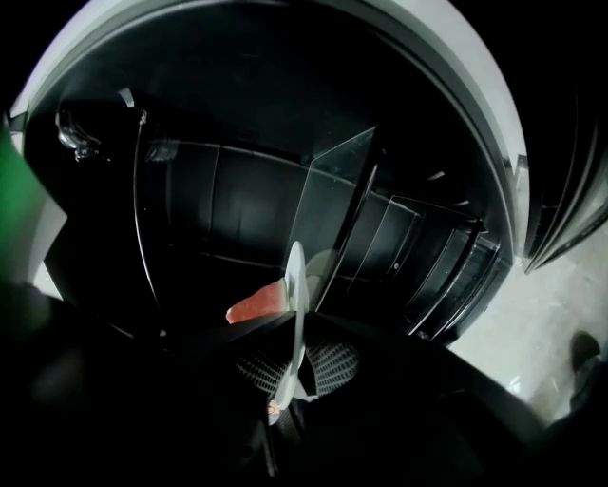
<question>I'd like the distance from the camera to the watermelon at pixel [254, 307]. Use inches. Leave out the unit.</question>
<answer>5.5</answer>
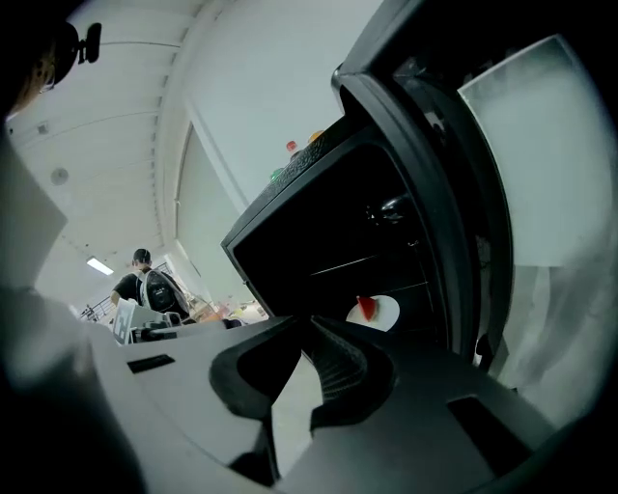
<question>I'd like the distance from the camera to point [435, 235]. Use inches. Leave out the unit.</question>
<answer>3.3</answer>
